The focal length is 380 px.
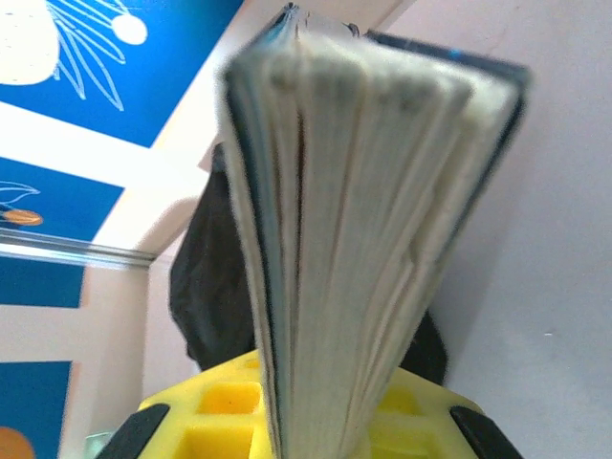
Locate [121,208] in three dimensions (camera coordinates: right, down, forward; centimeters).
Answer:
(-36.0, -4.1, 73.9)

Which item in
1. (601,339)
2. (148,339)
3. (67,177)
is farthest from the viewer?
(148,339)

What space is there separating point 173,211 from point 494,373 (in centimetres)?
66.7

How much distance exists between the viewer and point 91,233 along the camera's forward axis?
0.81 m

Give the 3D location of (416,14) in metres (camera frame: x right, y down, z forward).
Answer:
(0.114, -0.218, 0.377)

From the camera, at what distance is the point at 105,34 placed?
42.2 cm

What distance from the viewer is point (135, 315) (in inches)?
33.70

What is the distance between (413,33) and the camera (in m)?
0.38

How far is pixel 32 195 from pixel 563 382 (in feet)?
2.60

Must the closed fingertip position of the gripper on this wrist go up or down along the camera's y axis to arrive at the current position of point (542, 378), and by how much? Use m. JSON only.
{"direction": "down", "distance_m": 0.059}

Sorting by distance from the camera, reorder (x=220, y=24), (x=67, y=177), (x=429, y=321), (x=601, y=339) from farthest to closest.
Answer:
(x=67, y=177) → (x=220, y=24) → (x=429, y=321) → (x=601, y=339)

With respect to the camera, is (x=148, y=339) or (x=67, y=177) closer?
(x=67, y=177)

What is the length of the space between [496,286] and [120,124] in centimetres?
52.8

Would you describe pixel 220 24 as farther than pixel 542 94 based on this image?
Yes

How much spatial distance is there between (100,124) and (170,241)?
35.2cm

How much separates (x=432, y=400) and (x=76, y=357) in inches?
34.23

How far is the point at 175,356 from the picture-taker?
682 millimetres

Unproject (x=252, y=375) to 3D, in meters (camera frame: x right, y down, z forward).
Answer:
(-0.010, 0.029, 0.075)

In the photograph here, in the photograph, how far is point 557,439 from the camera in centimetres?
21.9

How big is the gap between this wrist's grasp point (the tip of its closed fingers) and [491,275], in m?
0.22

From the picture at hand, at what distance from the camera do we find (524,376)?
0.24 m

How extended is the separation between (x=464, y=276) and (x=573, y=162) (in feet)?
0.34

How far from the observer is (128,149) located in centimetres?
59.2

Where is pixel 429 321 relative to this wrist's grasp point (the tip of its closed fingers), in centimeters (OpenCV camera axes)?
(9.8, 3.9, 20.2)

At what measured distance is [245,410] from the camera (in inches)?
2.89

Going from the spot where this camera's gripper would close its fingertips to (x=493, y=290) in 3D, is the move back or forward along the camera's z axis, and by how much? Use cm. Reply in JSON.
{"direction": "forward", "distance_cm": 17.1}

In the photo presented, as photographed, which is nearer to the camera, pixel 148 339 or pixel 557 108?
pixel 557 108
